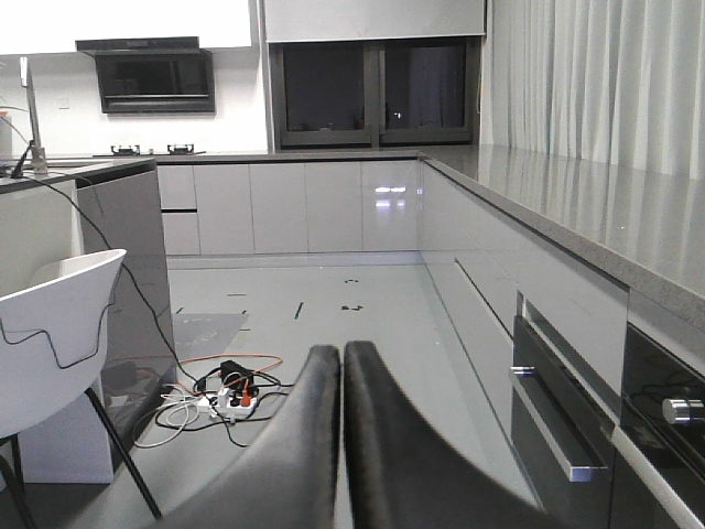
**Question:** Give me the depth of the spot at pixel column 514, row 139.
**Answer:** Roughly 363.7 centimeters.

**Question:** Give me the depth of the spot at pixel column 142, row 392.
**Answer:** Roughly 197.7 centimeters.

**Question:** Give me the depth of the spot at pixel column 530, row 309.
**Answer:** Roughly 135.4 centimeters.

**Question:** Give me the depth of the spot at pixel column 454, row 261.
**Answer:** Roughly 248.3 centimeters.

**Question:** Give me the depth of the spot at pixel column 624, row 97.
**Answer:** Roughly 215.3 centimeters.

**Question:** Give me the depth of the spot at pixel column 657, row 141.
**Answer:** Roughly 195.6 centimeters.

